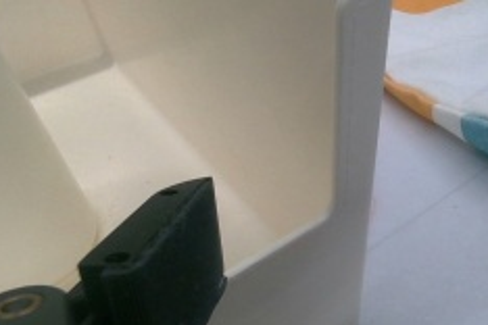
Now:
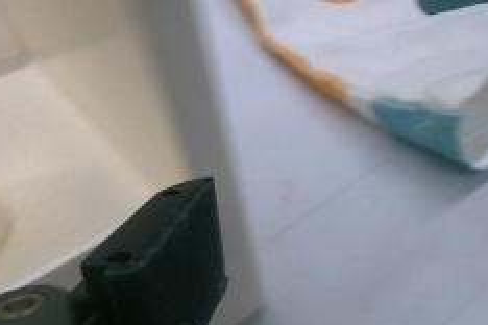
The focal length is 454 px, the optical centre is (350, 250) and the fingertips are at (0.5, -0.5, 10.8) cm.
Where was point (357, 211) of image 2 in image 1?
[446, 231]
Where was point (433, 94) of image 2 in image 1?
out of view
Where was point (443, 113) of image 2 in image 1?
out of view
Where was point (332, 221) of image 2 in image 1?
[421, 241]
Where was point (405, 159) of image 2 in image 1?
out of view
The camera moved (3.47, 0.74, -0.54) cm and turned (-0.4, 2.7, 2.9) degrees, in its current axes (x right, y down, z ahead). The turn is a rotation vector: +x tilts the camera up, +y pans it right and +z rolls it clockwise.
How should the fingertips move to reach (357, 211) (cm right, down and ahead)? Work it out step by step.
Same point in image 1: (446, 231)
Lens distortion: small
Corrected for the turn = (446, 231) rotated by (0.4, -2.7, -2.9) degrees = (423, 224)
Shift in x = 423 − 357 = 66 px
Pixels from centre = 423 − 350 = 73 px
Depth = (focal length × move right − pixels from centre × move ahead) / shift = (454 × 3.47 − 73 × (-0.54)) / 66 = (1575.38 − (-39.42)) / 66 = 1614.8 / 66 = 24.5 cm
Right of the camera = (x − centre x) × depth / focal length = (357 − 350) × 24.5 / 454 = 0.4 cm
Down from the camera = (y − centre y) × depth / focal length = (211 − 250) × 24.5 / 454 = -2.1 cm
From the fingertips = (right, down, depth) − fingertips = (0.4, -2.1, 24.5) − (0.5, -0.5, 10.8) = (-0.1, -1.6, 13.7) cm
Is that point where the fingertips would close? no
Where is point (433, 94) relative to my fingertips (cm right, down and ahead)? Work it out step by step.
Same point in image 1: out of view, so can't triangulate
Depth ≈ 23.4 cm
Right of the camera = (x − centre x) × depth / focal length = (433 − 350) × 23.4 / 454 = 4.3 cm
Down from the camera = (y − centre y) × depth / focal length = (94 − 250) × 23.4 / 454 = -8.0 cm
From the fingertips = (right, down, depth) − fingertips = (4.3, -8.0, 23.4) − (0.5, -0.5, 10.8) = (3.8, -7.5, 12.6) cm
Is that point where the fingertips would close? no
